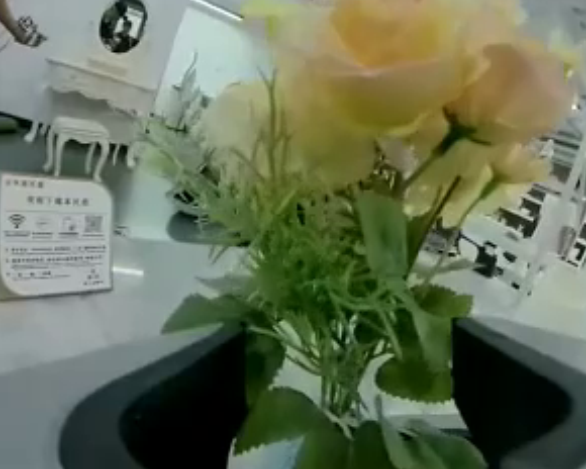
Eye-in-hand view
- Guess how far point x=201, y=75 is from the lens.
Options: 474 cm | 266 cm
- 474 cm
- need distance point x=114, y=142 to point x=152, y=184
Options: 132 cm | 33 cm | 66 cm
- 66 cm
- Which of point x=114, y=142 and point x=100, y=318 is at the front, depth-wise?
Options: point x=100, y=318 | point x=114, y=142
- point x=100, y=318
